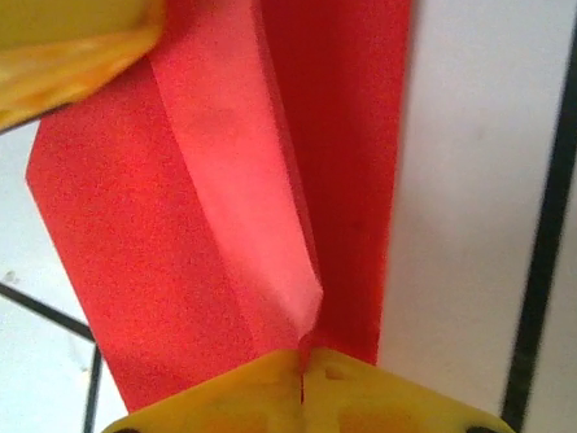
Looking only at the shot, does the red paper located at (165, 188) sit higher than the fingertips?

yes

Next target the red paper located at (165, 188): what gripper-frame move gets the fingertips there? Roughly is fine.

left by 3 cm / up by 2 cm / forward by 4 cm

